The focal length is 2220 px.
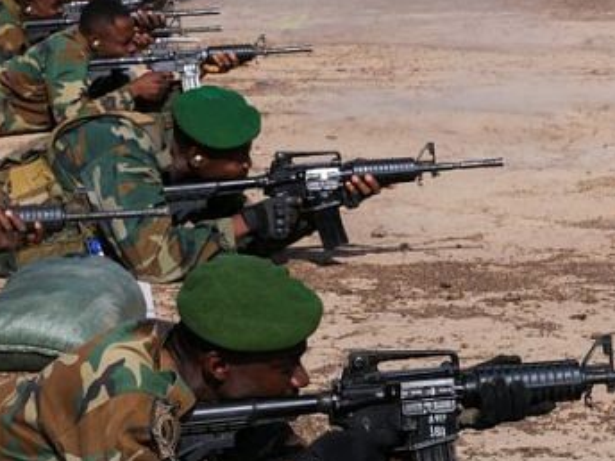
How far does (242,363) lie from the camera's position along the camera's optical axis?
5.02 m

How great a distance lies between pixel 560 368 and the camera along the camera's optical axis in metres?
5.28

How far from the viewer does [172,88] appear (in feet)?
35.0

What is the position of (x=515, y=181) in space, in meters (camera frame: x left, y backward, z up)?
(-1.03, -10.99, 0.24)

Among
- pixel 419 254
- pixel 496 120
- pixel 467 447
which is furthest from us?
pixel 496 120

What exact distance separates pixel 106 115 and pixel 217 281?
12.0 feet

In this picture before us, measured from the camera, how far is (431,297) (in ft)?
28.3

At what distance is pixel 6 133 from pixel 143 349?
25.1ft

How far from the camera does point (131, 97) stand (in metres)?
10.6

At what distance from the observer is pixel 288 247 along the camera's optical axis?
31.4 ft

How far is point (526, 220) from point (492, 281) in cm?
127

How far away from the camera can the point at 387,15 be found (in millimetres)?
18662

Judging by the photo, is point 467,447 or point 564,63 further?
point 564,63

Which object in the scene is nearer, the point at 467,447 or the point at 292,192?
the point at 467,447

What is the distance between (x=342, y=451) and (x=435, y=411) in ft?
0.78

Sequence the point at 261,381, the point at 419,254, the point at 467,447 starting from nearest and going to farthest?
1. the point at 261,381
2. the point at 467,447
3. the point at 419,254

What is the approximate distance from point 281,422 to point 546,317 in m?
3.07

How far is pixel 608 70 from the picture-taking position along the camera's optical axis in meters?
14.6

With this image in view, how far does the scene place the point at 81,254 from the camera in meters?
8.33

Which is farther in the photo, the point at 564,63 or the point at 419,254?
the point at 564,63

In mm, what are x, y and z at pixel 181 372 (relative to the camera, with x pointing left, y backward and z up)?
(287, -5061, -324)

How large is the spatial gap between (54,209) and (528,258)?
2.27m

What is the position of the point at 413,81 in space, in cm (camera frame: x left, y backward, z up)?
(-70, -1452, 98)
